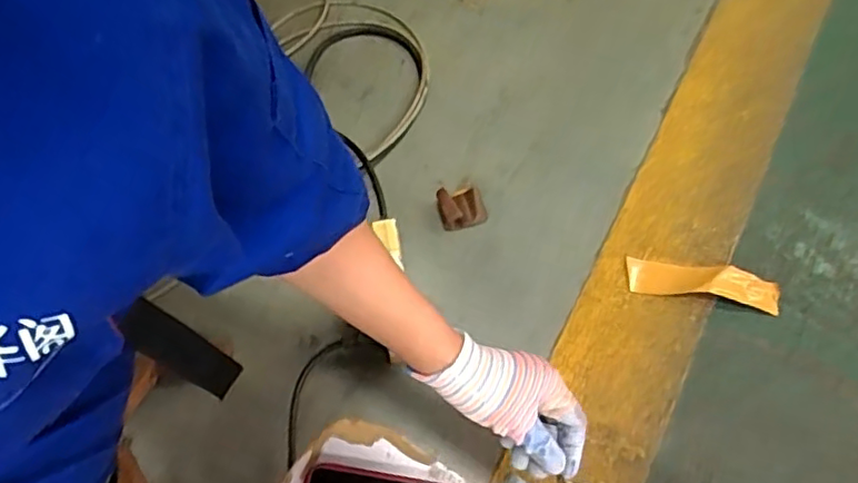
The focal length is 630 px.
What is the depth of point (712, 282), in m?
0.811
